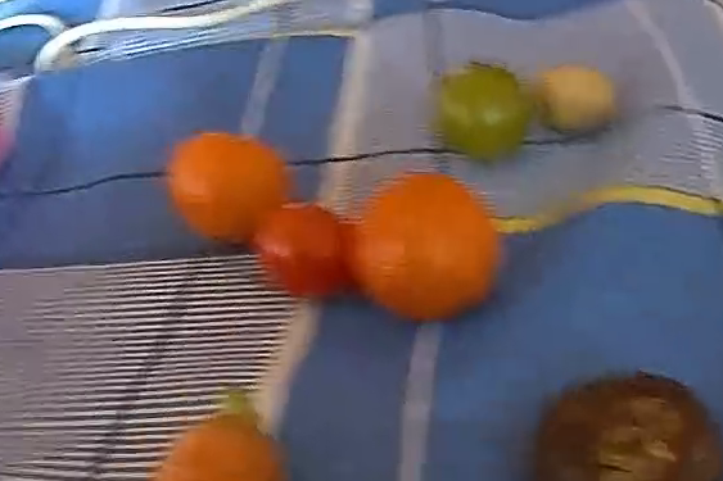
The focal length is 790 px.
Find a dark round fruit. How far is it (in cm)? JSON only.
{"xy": [629, 471], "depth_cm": 13.9}
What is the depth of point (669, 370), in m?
0.178
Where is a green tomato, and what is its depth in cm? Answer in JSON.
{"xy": [486, 112], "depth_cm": 24.8}
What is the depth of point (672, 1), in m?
0.305
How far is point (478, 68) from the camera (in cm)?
25.3
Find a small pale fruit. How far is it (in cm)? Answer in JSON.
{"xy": [575, 95], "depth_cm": 25.1}
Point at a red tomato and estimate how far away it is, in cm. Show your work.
Location: (306, 249)
Endpoints: (299, 202), (306, 297)
Size in the image = sqrt((306 - 299)^2 + (297 - 202)^2) = 95 px
Actual size: about 2.7 cm
Depth = focal length * actual size / size in the image = 790 * 2.7 / 95 = 22.5 cm
